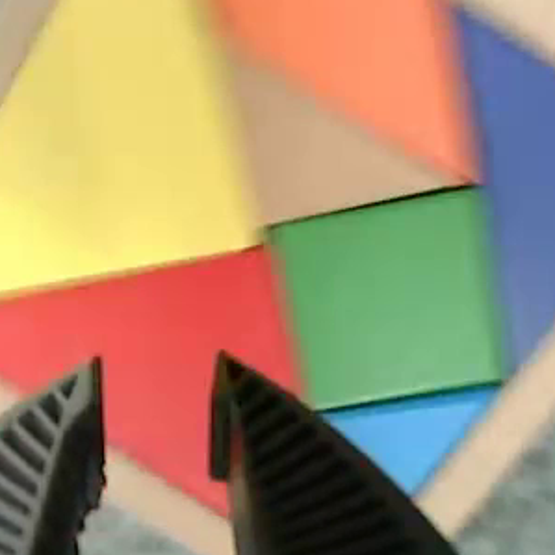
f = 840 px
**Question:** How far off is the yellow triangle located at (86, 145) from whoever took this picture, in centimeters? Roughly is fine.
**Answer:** Around 14 cm

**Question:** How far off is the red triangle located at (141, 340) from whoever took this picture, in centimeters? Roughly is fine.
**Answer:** Around 15 cm

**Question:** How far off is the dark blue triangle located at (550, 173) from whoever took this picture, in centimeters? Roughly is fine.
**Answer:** Around 14 cm

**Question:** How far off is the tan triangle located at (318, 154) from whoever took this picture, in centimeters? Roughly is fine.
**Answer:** Around 13 cm

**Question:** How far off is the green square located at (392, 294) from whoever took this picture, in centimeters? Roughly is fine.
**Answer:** Around 14 cm

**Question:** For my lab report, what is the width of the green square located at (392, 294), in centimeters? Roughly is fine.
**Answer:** Around 3 cm

